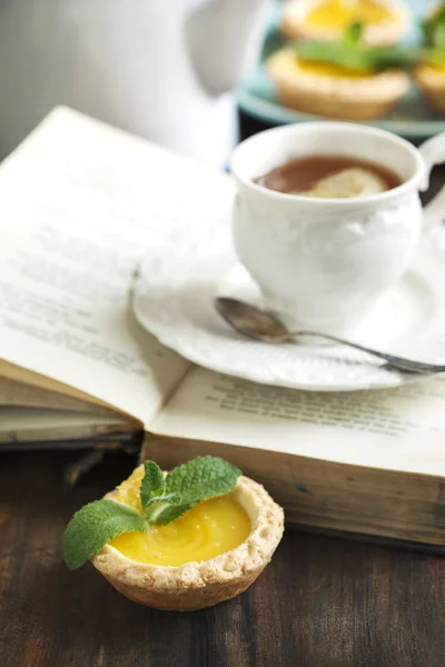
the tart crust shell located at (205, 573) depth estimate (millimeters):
453
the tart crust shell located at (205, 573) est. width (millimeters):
59
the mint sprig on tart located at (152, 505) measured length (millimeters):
67
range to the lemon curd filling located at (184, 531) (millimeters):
480
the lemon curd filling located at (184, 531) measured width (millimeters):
51
